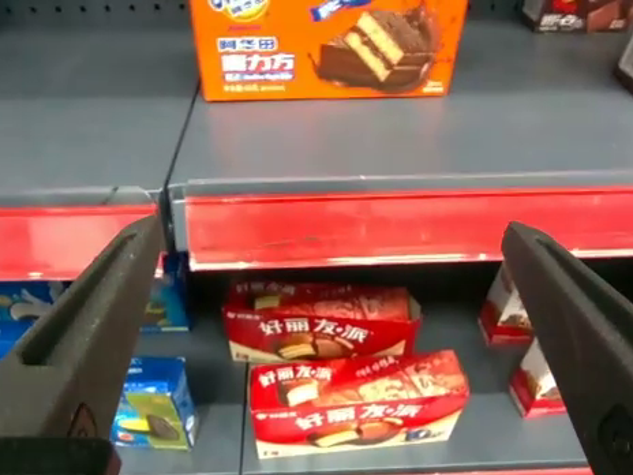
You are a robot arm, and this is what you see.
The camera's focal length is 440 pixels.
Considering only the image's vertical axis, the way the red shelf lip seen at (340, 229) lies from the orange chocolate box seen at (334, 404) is up.
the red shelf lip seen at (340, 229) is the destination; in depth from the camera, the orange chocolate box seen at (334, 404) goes closer
